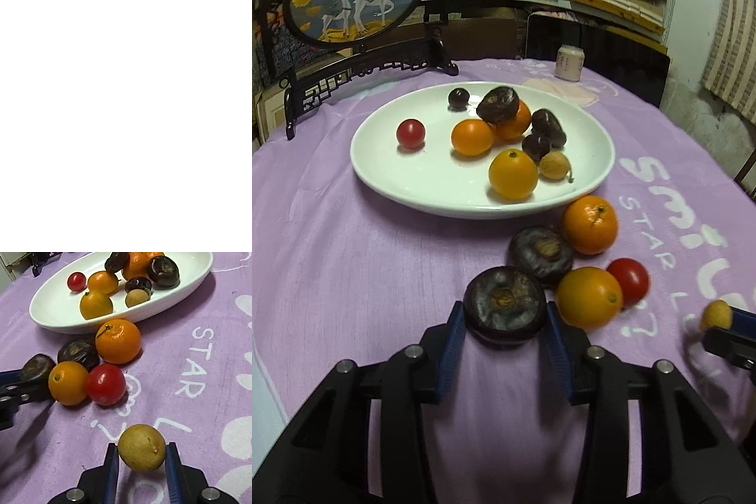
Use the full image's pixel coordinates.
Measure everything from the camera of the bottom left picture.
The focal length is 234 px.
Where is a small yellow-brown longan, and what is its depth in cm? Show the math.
Position in the image: (142, 452)
Opposite edges: (124, 430), (160, 466)
Size in pixels = √((160 − 124)² + (466 − 430)²) = 51 px
Real size ≈ 2.5 cm
Distance from the camera = focal length × real size / size in pixels = 234 × 2.5 / 51 = 11.5 cm
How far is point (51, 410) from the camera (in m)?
0.195
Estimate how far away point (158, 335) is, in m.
0.223
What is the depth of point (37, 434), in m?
0.182
